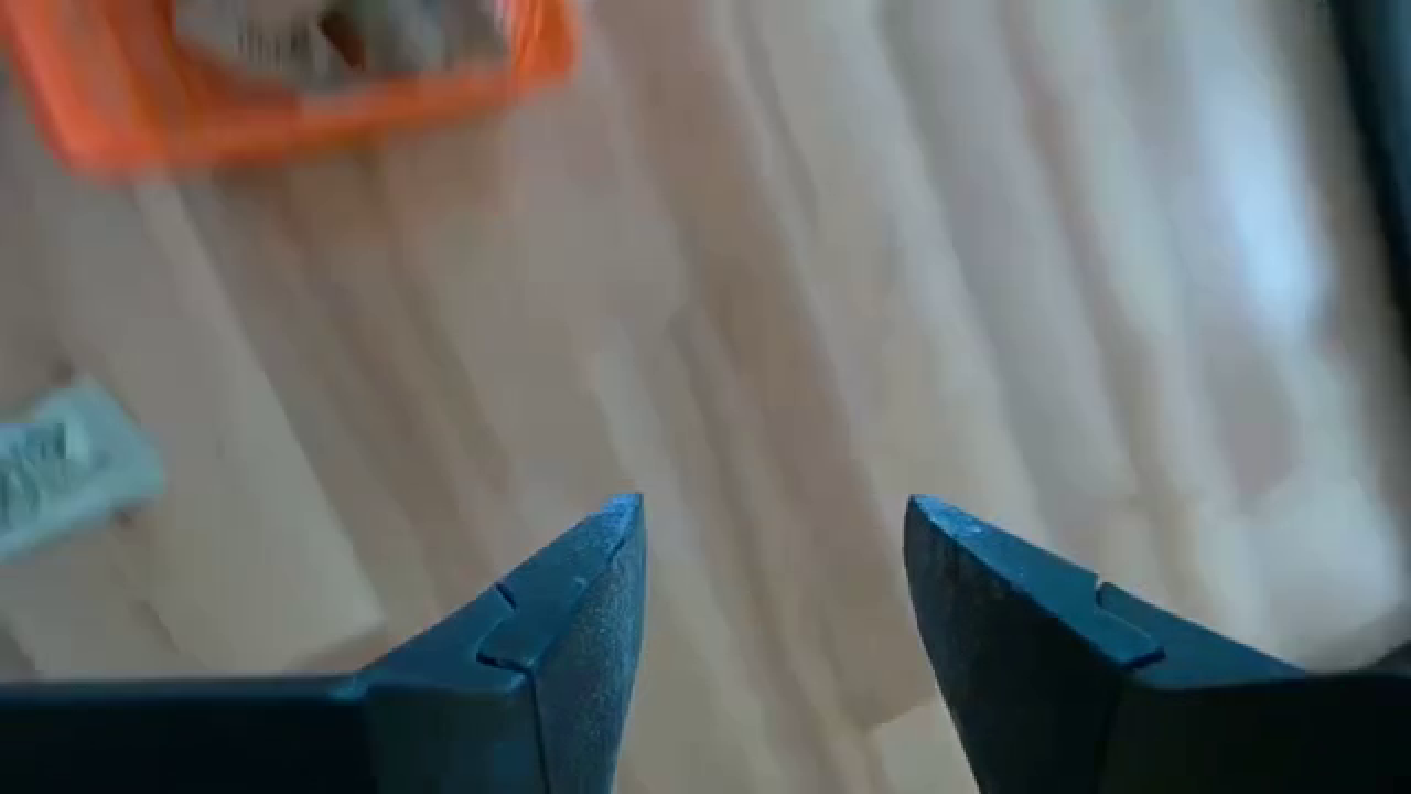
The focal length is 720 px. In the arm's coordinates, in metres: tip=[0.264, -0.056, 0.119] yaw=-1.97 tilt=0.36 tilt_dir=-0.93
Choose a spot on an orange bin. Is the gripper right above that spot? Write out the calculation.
Orange bin: pixel (144, 109)
Spot straight below the gripper: (673, 437)
Gap right in the picture ≈ -0.139 m
Gap up in the picture ≈ 0.089 m
Picture right, in the arm's axes = (cos(yaw), sin(yaw)) = (cos(-1.97), sin(-1.97)) = (-0.389, -0.921)
Picture up, in the arm's axes = (-sin(yaw), cos(yaw)) = (0.921, -0.389)
Move = gap right * picture right + gap up * picture up = -0.139 * (-0.389, -0.921) + 0.089 * (0.921, -0.389) = (0.136, 0.093) m
Goal = tip + move = (0.264, -0.056) + (0.136, 0.093) = (0.400, 0.037) m
Length of the move = sqrt(0.136^2 + 0.093^2) = 0.165 m
Lined up (within 0.02 m)? 0.165 >= 0.02, so no
